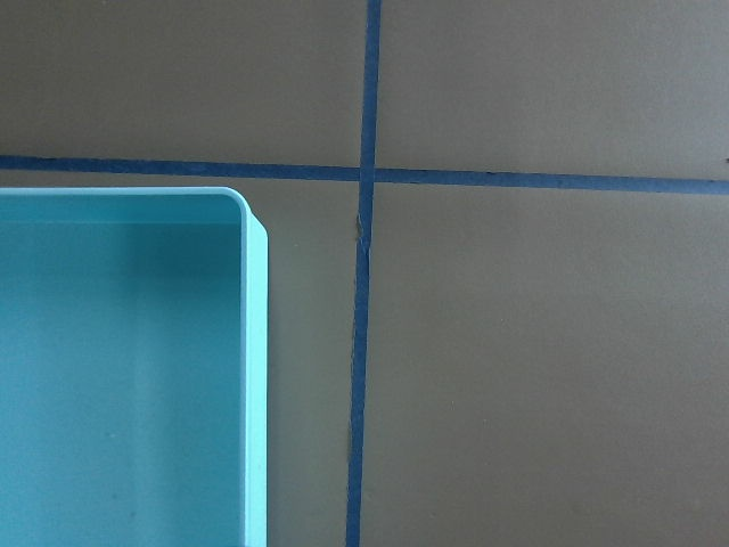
The spot at (100, 112) is at a depth of 39 cm.
In this image, the depth of the spot at (18, 74) is roughly 38 cm.
Straight-line distance, the spot at (103, 358) to the spot at (18, 74): 22 cm.
The spot at (521, 177) has a depth from the camera of 39 cm.
In this image, the depth of the spot at (486, 271) is roughly 39 cm.
The camera is separated from the spot at (689, 211) by 39 cm.
The estimated depth of the spot at (103, 358) from the camera is 38 cm.
